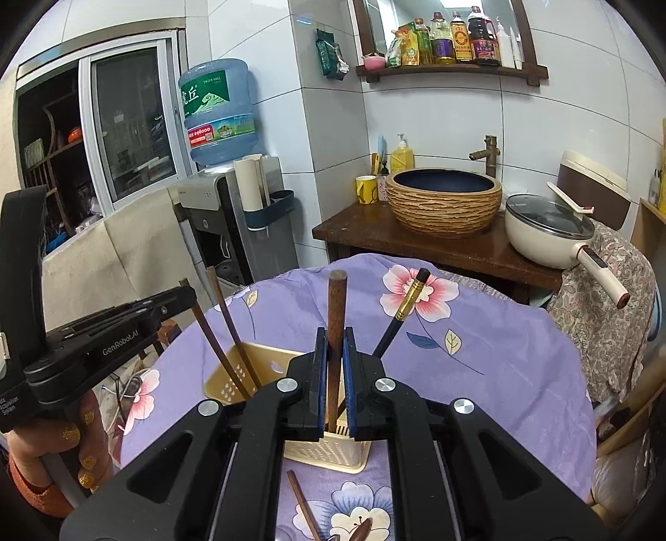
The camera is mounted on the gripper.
The nearer to the camera, of the mug @ (366,189) and the cream plastic holder @ (219,388), is the cream plastic holder.
The nearer to the camera, of the point at (190,292) and the floral purple-clothed table @ (500,341), is the point at (190,292).
The nearer to the camera, of the pan @ (545,233) and the point at (364,126), is the pan @ (545,233).
The nearer to the camera, of the basin @ (443,204) and the point at (221,303), is the point at (221,303).
